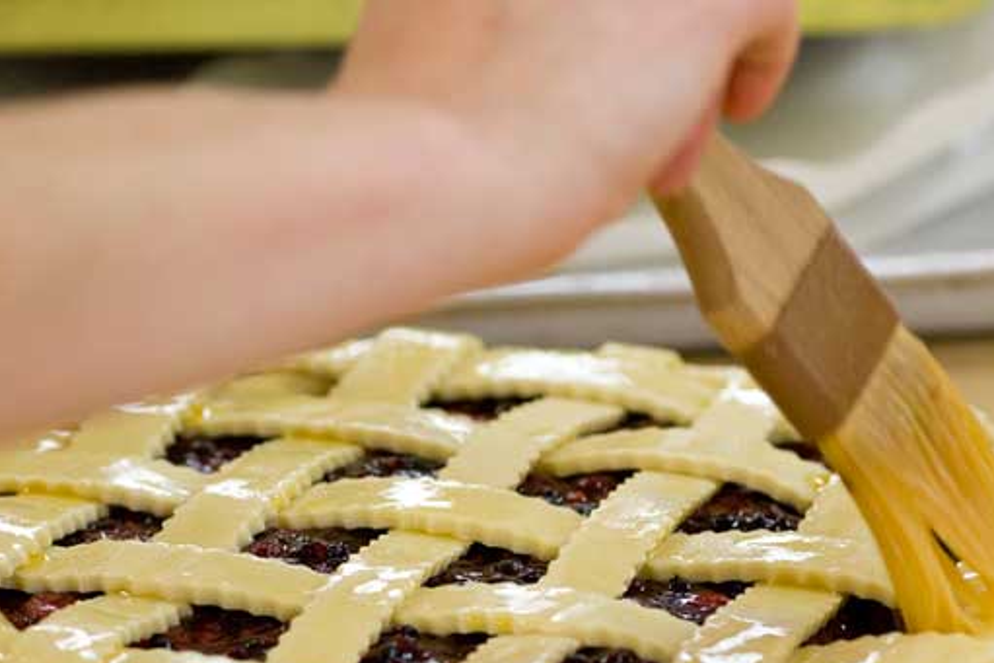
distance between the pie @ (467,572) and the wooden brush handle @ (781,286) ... 105 millimeters
